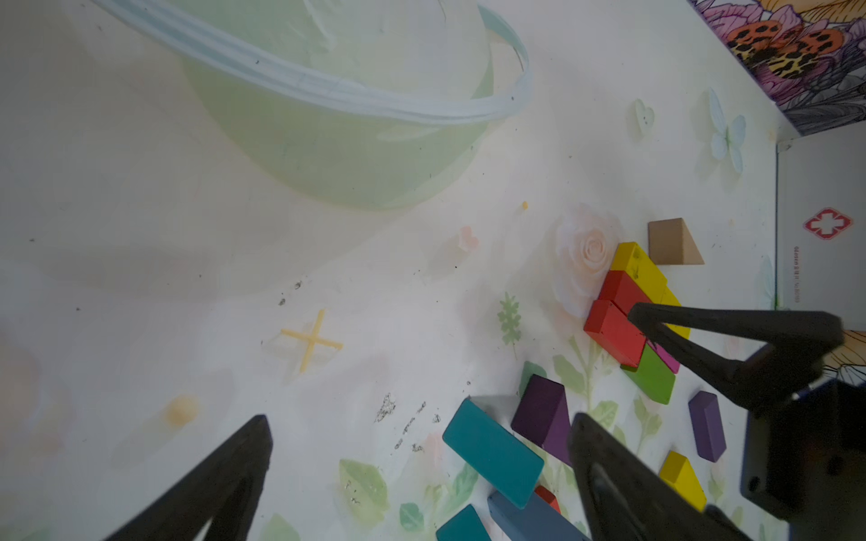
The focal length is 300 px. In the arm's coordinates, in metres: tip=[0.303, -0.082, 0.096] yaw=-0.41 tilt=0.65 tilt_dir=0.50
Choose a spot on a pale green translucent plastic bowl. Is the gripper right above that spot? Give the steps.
Pale green translucent plastic bowl: at (327, 154)
Where the gripper would land: (358, 358)
Offset right in the image ≈ -0.018 m
Offset up in the image ≈ 0.111 m
Image right, in the arm's axes = (cos(yaw), sin(yaw)) = (cos(-0.41), sin(-0.41)) = (0.917, -0.399)
Image up, in the arm's axes = (-sin(yaw), cos(yaw)) = (0.399, 0.917)
Move = offset right × image right + offset up × image up = -0.018 × (0.917, -0.399) + 0.111 × (0.399, 0.917) = (0.028, 0.109) m
New position = tip + move = (0.303, -0.082) + (0.028, 0.109) = (0.331, 0.027) m
Length of the move = √(0.028² + 0.109²) = 0.113 m
Lined up (within 0.02 m)? 0.113 ≥ 0.02, so no
